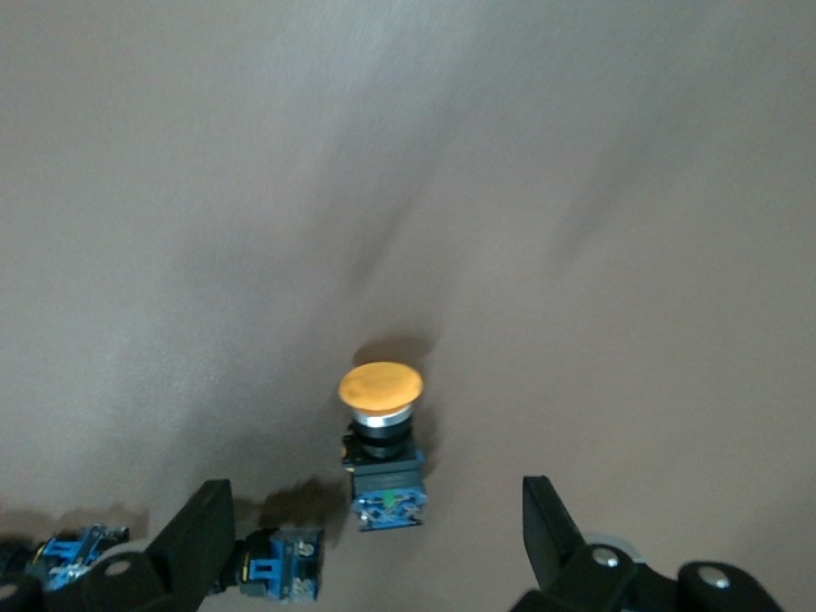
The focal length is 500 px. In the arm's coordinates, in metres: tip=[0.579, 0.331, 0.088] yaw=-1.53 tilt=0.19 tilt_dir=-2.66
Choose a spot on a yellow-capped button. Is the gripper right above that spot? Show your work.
Yellow-capped button: pixel (380, 440)
Going straight down, the gripper lands at: (374, 405)
Offset right in the picture ≈ 0.003 m
Offset up in the picture ≈ -0.022 m
Picture right, in the arm's axes = (cos(yaw), sin(yaw)) = (cos(-1.53), sin(-1.53)) = (0.041, -0.999)
Picture up, in the arm's axes = (-sin(yaw), cos(yaw)) = (0.999, 0.041)
Move = offset right × picture right + offset up × picture up = 0.003 × (0.041, -0.999) + (-0.022) × (0.999, 0.041) = (-0.022, -0.004) m
Target = tip + move = (0.579, 0.331) + (-0.022, -0.004) = (0.557, 0.327) m
Distance to move = √((-0.022)² + (-0.004)²) = 0.022 m
Lined up (within 0.02 m)? 0.022 ≥ 0.02, so no
